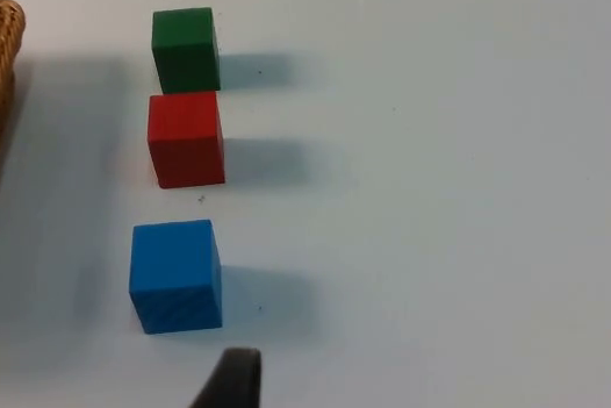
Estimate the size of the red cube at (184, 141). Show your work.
True span ≈ 6.7 cm
Edge pixels: (181, 94), (188, 186)
Apparent span = √((188 - 181)² + (186 - 94)²) = 92 px
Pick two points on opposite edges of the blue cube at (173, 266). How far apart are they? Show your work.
True span ≈ 6.7 cm
Edge pixels: (170, 222), (178, 330)
Apparent span = √((178 - 170)² + (330 - 222)²) = 108 px
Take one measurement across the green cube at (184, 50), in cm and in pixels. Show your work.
True span ≈ 5.0 cm
Edge pixels: (154, 53), (216, 48)
Apparent span = √((216 - 154)² + (53 - 48)²) = 62 px
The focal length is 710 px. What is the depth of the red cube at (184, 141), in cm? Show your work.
Depth = focal length × true span / apparent span = 710 × 6.7 / 92 = 51.7 cm
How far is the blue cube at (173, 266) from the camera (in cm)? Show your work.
Depth = focal length × true span / apparent span = 710 × 6.7 / 108 = 44.0 cm
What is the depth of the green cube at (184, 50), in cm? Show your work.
Depth = focal length × true span / apparent span = 710 × 5.0 / 62 = 57.3 cm
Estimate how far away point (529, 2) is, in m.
0.665
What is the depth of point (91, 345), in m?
0.442
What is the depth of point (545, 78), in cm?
59.3
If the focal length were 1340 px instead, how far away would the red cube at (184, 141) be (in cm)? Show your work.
Depth = focal length × true span / apparent span = 1340 × 6.7 / 92 = 97.6 cm
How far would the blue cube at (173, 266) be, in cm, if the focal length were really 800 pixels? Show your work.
Depth = focal length × true span / apparent span = 800 × 6.7 / 108 = 49.6 cm
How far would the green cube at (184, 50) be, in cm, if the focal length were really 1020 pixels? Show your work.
Depth = focal length × true span / apparent span = 1020 × 5.0 / 62 = 82.3 cm
